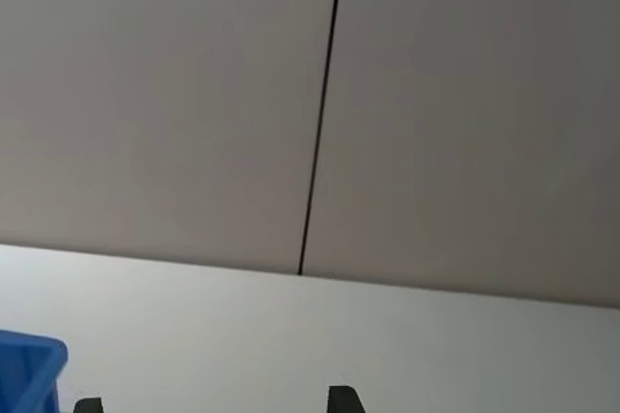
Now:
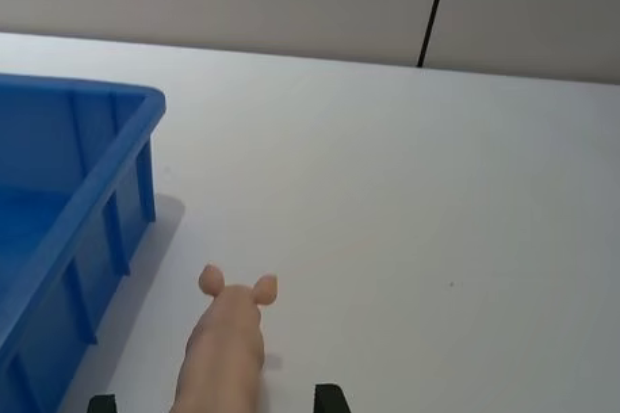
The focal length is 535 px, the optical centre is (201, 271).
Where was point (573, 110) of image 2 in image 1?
[415, 316]
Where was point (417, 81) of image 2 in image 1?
[295, 289]
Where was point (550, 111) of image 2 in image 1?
[397, 317]
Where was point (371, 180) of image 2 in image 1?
[248, 392]
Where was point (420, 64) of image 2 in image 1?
[299, 270]
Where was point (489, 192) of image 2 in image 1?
hidden
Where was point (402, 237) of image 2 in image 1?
out of view
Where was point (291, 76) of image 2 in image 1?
[192, 286]
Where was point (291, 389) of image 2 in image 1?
out of view
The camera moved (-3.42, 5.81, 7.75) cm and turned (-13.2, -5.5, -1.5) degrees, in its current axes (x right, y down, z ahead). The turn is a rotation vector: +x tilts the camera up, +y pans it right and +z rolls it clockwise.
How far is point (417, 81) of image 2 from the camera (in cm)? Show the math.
Same point in image 1: (295, 289)
Lens distortion: small
Without the rotation = (295, 289) rotated by (13.2, 5.5, 1.5) degrees = (353, 167)
Disparity in y = 167 − 81 = 86 px
Pixels from centre = 167 − 271 = -104 px
Depth = (focal length × move down − pixels from centre × move ahead) / disparity = (535 × 5.81 − (-104) × 7.75) / 86 = (3108.35 − (-806)) / 86 = 3914.35 / 86 = 45.5 cm
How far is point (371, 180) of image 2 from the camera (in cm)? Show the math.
Same point in image 1: (248, 392)
Lens distortion: small
Without the rotation = (248, 392) rotated by (13.2, 5.5, 1.5) degrees = (297, 269)
Disparity in y = 269 − 180 = 89 px
Pixels from centre = 269 − 271 = -2 px
Depth = (focal length × move down − pixels from centre × move ahead) / disparity = (535 × 5.81 − (-2) × 7.75) / 89 = (3108.35 − (-15.5)) / 89 = 3123.85 / 89 = 35.1 cm
